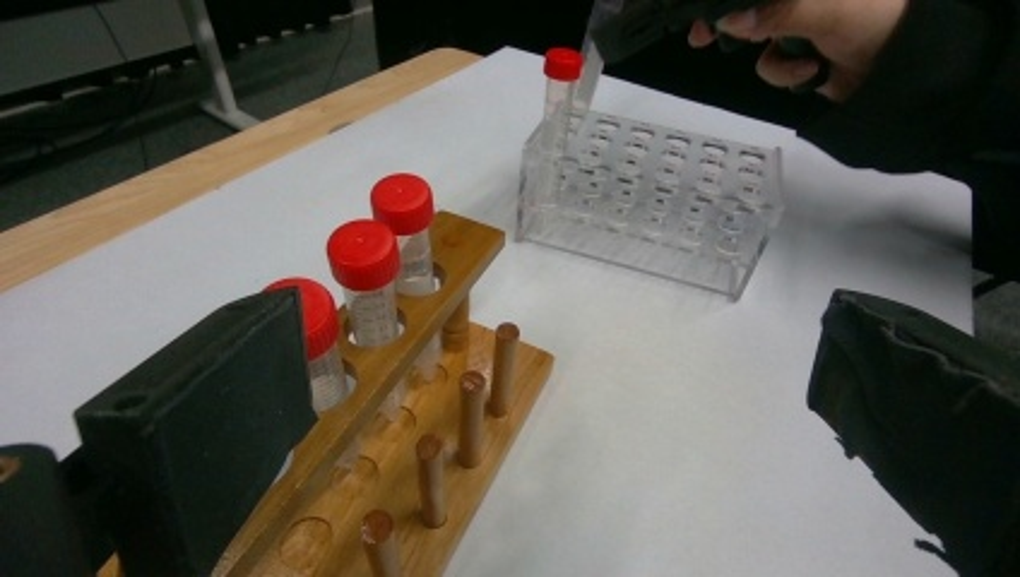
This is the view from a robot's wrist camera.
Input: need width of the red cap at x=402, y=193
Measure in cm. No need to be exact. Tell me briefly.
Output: The red cap at x=402, y=193 is roughly 2 cm across.
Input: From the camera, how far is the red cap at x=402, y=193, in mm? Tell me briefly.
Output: The red cap at x=402, y=193 appears at a camera distance of 175 mm.
